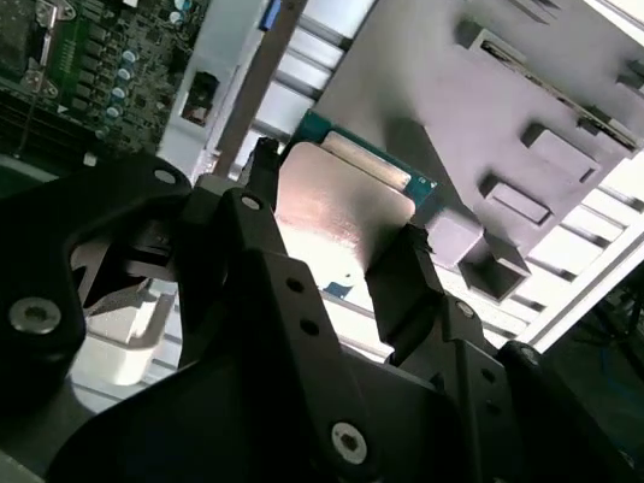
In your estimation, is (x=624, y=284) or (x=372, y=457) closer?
(x=372, y=457)

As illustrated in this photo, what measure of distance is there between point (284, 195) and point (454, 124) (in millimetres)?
245

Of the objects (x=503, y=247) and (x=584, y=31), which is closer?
(x=584, y=31)

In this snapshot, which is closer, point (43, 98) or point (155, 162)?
point (155, 162)

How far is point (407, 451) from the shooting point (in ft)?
0.240

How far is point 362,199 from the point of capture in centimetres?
14.3

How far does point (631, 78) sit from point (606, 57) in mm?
22

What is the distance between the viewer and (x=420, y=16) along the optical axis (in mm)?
311

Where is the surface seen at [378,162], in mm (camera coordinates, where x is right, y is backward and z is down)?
(16, -139, -23)

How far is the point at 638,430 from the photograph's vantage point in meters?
1.879

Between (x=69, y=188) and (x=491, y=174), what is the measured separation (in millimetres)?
338

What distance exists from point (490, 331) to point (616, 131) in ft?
0.716

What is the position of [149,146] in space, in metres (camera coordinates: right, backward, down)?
(-0.125, -0.341, -0.069)

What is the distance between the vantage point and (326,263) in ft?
0.509

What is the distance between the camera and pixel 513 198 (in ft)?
1.210

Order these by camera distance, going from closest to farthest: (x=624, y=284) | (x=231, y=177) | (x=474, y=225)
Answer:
(x=474, y=225)
(x=231, y=177)
(x=624, y=284)

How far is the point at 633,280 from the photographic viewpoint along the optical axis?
1345 millimetres

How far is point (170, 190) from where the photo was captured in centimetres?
10.1

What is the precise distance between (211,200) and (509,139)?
300 mm

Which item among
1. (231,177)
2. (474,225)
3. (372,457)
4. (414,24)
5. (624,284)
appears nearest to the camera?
(372,457)

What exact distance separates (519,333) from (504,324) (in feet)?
0.068

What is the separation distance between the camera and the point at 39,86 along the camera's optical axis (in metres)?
0.313

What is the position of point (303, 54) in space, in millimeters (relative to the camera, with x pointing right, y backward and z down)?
(-13, -328, -129)
